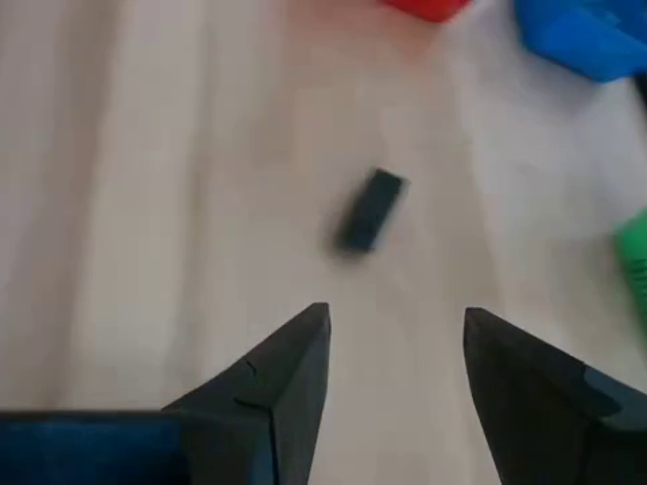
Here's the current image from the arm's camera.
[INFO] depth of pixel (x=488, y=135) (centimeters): 33.6
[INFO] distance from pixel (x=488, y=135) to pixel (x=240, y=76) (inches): 7.7
